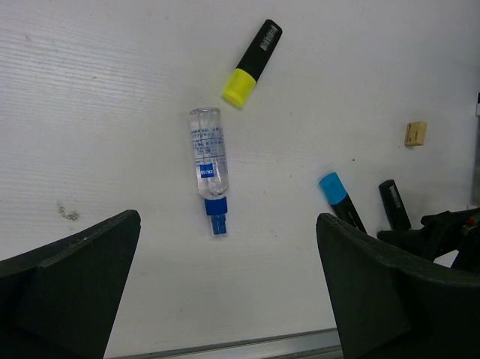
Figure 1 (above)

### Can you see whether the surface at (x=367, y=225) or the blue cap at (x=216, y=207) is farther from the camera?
surface at (x=367, y=225)

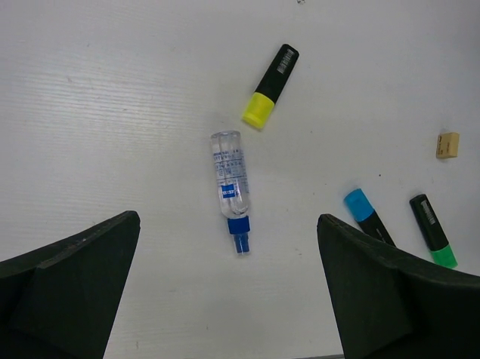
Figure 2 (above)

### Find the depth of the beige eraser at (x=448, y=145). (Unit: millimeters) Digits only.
392

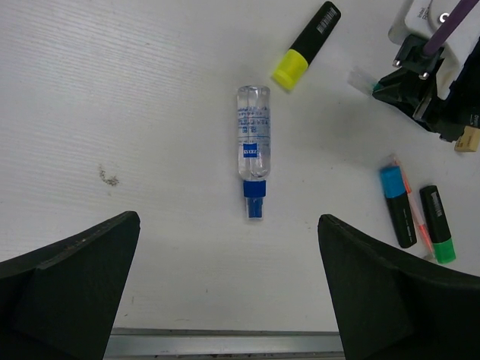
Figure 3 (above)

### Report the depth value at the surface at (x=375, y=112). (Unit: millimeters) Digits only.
354

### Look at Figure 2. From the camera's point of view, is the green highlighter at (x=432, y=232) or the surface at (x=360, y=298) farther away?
green highlighter at (x=432, y=232)

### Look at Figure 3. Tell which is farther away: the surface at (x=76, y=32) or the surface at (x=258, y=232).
surface at (x=258, y=232)

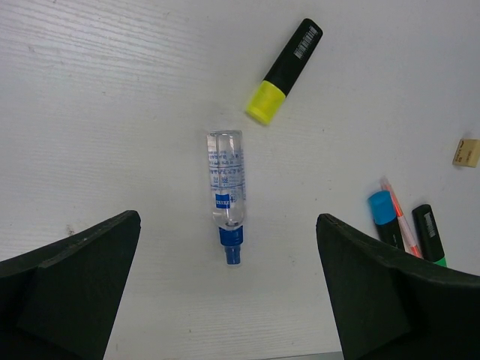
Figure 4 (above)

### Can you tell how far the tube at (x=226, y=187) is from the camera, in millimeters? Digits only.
258

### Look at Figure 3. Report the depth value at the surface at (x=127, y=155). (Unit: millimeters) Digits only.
271

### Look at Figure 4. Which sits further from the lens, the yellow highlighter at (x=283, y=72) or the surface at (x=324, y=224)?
yellow highlighter at (x=283, y=72)

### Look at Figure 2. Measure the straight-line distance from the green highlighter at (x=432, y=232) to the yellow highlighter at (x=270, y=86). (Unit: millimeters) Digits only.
280

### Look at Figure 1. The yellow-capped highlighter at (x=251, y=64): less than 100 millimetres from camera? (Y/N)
N

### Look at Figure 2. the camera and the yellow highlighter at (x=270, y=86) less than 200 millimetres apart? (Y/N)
N

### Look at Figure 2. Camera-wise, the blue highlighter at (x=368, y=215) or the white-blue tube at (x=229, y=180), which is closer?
white-blue tube

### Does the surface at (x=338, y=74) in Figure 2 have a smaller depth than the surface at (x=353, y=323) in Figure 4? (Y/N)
N

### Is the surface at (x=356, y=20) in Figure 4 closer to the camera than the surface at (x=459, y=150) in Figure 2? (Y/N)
Y

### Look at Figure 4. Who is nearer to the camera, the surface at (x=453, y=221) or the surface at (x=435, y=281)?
surface at (x=435, y=281)

